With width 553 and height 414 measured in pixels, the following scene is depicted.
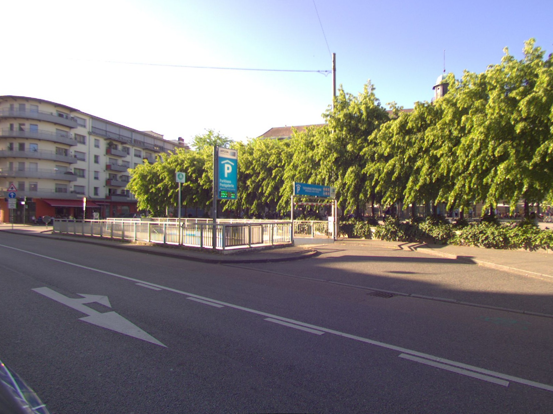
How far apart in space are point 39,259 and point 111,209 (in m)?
58.4

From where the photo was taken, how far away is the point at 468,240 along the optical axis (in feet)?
46.6

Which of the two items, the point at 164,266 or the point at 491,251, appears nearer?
the point at 164,266

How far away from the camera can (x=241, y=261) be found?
11.2 meters

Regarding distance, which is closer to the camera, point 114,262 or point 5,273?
point 5,273

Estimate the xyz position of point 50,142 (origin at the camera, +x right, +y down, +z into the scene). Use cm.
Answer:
(-3394, -950, 5278)

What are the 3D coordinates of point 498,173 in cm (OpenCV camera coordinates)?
(842, -126, 1288)

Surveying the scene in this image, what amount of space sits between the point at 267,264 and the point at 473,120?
945cm

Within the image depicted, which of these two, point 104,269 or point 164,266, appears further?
point 164,266

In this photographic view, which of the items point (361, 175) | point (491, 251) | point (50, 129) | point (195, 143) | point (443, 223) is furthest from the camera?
point (50, 129)

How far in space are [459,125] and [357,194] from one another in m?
6.31

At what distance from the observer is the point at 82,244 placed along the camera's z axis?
18.9m

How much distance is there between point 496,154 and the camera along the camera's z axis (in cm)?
1410

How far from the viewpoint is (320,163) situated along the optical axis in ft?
69.9

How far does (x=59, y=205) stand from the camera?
175 ft

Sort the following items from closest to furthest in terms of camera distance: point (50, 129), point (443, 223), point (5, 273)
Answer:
point (5, 273)
point (443, 223)
point (50, 129)

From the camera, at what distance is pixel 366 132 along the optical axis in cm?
1889

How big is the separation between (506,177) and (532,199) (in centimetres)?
153

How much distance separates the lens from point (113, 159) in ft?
217

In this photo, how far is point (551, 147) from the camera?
11.4 metres

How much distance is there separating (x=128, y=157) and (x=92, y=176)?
10.1 m

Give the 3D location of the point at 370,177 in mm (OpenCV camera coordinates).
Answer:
(4836, -1469, 17601)

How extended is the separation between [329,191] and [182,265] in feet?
31.0
